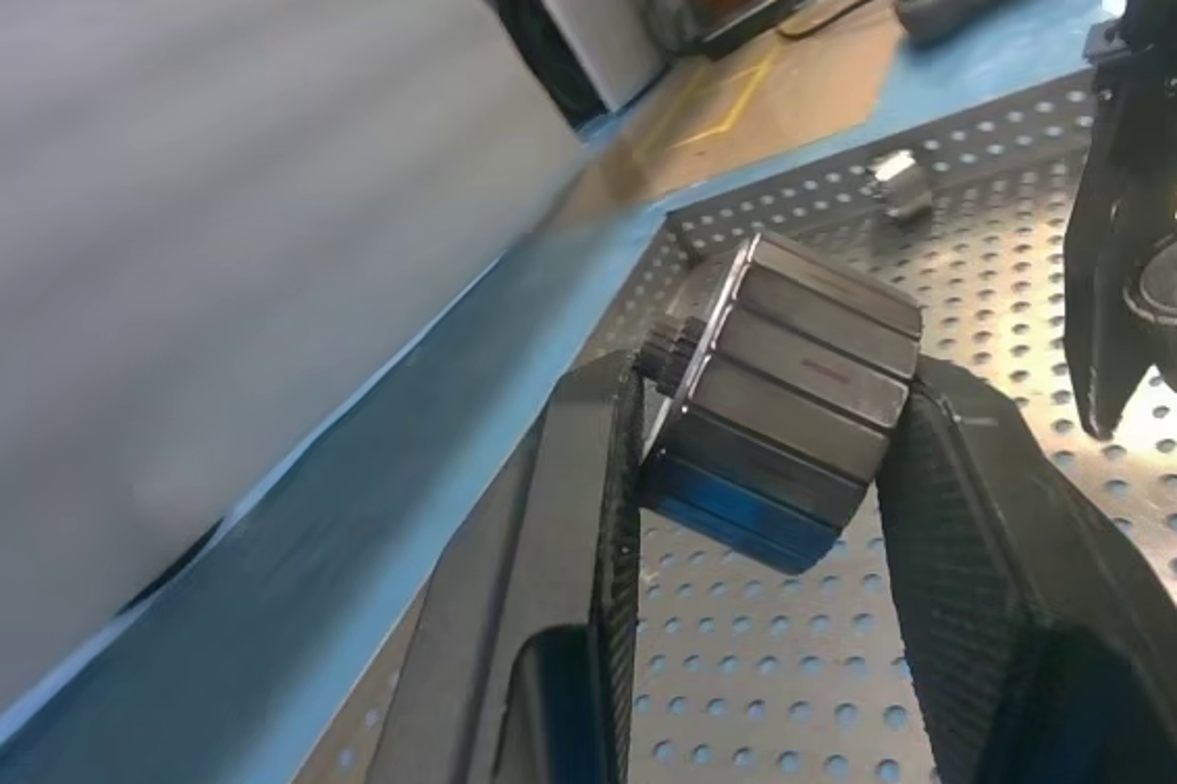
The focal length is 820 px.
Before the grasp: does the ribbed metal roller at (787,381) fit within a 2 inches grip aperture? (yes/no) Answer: Yes
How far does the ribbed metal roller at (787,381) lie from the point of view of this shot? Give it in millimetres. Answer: 84 millimetres
